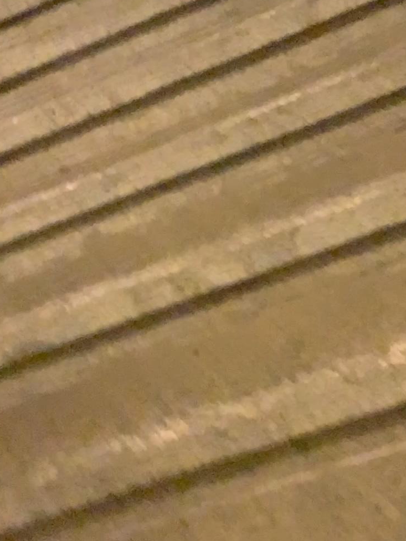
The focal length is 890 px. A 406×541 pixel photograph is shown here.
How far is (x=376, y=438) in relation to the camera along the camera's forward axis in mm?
1384

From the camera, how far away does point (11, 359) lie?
1.78 meters

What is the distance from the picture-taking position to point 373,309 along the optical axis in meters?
1.45

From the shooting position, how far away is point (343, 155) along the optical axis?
176 centimetres

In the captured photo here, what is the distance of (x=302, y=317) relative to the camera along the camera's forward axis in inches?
59.9

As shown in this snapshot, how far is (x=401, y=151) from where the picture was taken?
5.56ft

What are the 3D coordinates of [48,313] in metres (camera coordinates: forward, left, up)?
(1.79, 0.30, -0.08)

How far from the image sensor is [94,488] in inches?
57.0

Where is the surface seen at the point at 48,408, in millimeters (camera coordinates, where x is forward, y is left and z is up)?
(1640, 279, -251)

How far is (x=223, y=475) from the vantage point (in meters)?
1.45

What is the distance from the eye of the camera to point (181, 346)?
1.61 m

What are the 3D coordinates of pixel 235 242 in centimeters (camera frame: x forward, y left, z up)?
(168, -6, 5)
